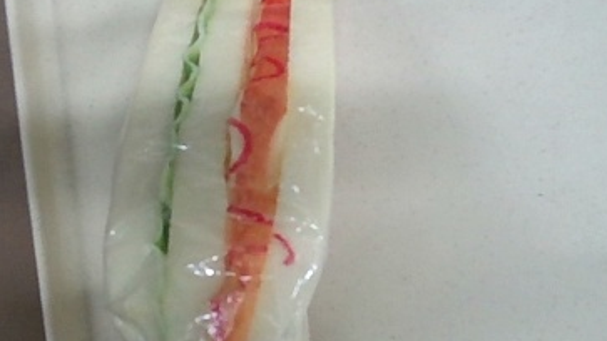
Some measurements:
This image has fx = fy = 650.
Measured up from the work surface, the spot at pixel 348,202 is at 0.0cm.
